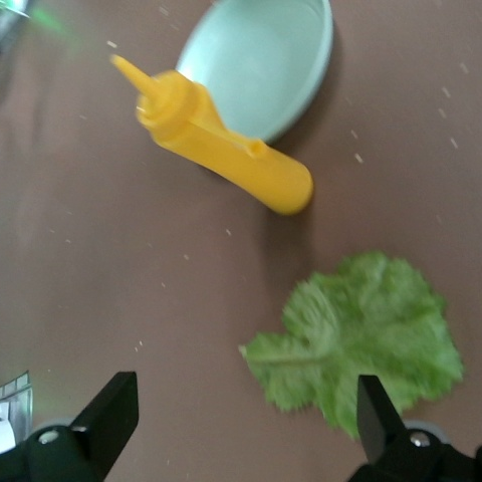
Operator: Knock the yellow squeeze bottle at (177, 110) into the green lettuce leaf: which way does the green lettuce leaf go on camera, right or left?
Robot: right
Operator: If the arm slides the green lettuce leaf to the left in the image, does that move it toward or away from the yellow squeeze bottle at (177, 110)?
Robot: toward
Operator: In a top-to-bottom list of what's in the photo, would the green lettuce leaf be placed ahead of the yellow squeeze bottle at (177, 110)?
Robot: no
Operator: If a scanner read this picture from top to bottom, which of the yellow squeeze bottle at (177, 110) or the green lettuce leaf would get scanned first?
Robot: the yellow squeeze bottle
